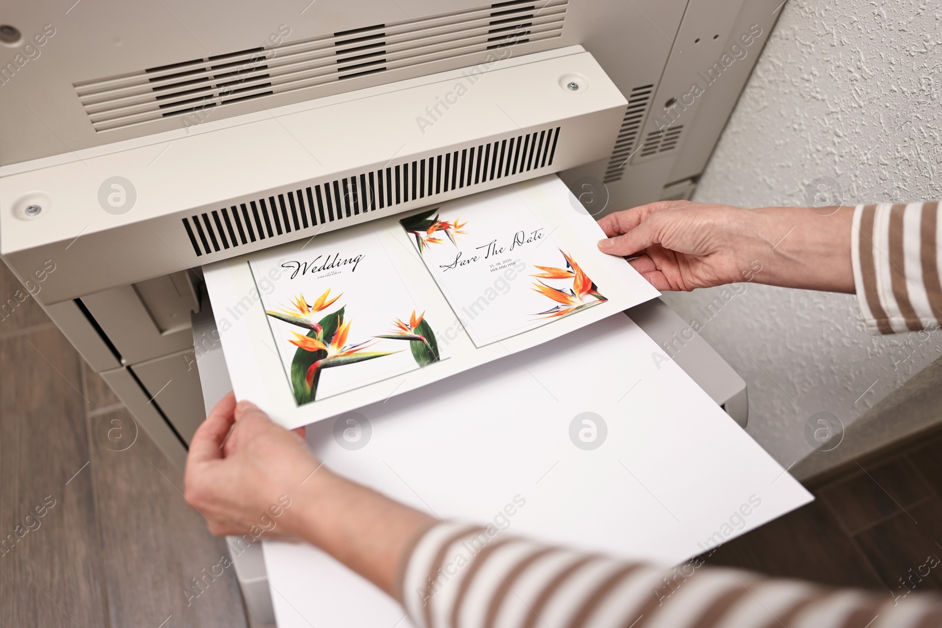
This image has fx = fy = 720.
Query: So how far away from us is the printer vent slot seen at (x=368, y=191) in this picture in mm?
Result: About 561 mm.
Query: How long would the printer vent slot seen at (x=368, y=191) be if I held it up to a ruler in mm?
Result: About 300 mm.
